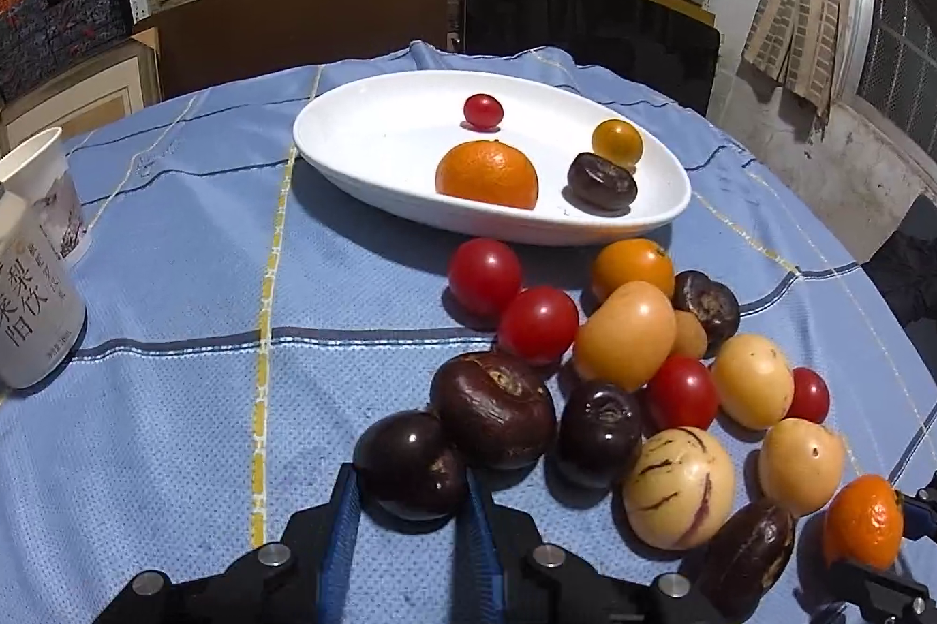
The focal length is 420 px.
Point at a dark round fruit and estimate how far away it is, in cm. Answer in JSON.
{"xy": [413, 464], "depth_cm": 10.7}
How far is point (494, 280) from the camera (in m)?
0.151
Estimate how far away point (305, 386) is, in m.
0.150
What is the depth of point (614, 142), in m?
0.224
